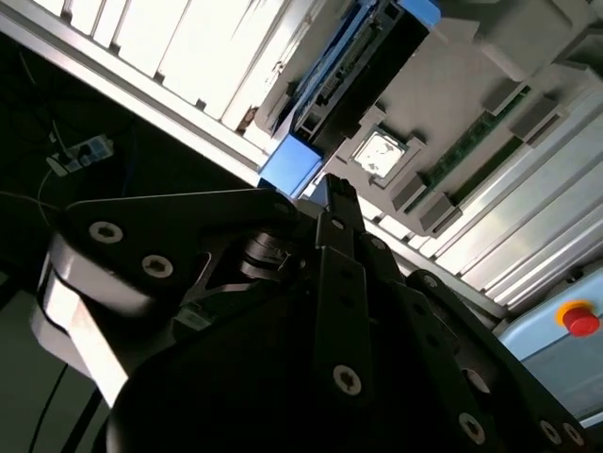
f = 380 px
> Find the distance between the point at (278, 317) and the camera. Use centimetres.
Approx. 8.3 cm.
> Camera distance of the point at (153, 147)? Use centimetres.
Approx. 120.4 cm.
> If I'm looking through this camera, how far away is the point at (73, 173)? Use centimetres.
Approx. 125.2 cm.
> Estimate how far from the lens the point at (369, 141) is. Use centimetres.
Approx. 31.2 cm.
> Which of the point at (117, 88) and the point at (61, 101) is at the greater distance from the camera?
The point at (61, 101).
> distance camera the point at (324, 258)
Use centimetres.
Approx. 9.7 cm.
